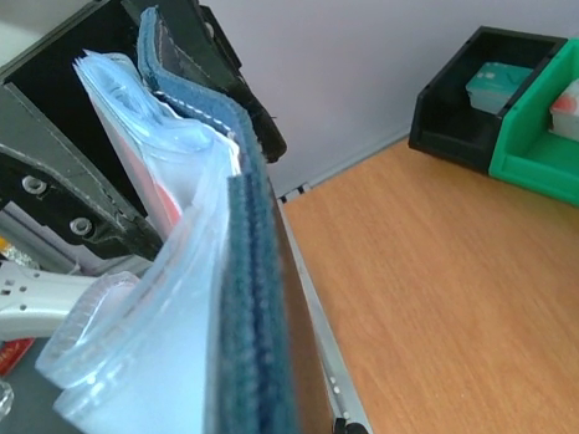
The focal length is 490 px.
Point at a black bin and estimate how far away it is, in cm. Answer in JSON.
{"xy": [442, 139], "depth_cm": 60.8}
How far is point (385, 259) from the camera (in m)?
0.60
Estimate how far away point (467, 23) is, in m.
0.67
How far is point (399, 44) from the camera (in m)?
0.66
